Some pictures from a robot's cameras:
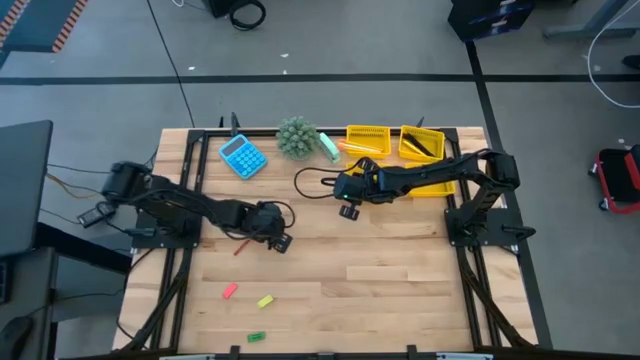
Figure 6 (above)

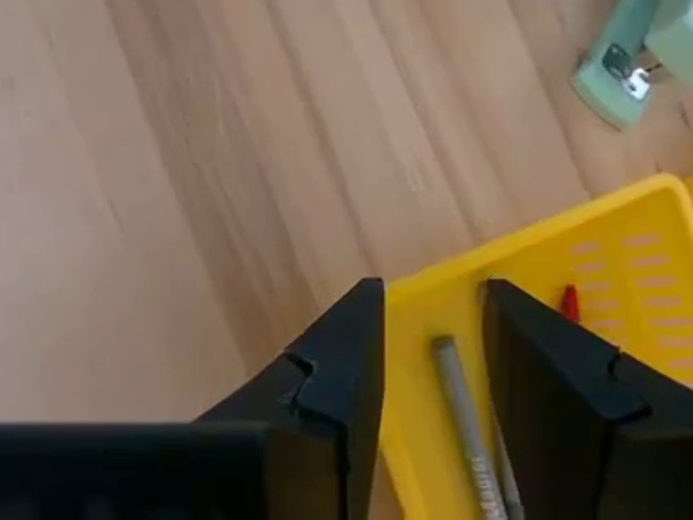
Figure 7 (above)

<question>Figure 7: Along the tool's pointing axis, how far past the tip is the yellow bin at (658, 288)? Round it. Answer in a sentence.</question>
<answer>The axial distance from the jaws to the yellow bin at (658, 288) is 7 centimeters.</answer>
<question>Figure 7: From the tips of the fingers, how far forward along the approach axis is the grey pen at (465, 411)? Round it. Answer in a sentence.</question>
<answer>Moving straight along its axis, the tool tip reaches the level of the grey pen at (465, 411) after 6 centimeters.</answer>
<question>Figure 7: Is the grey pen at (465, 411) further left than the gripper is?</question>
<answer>no</answer>
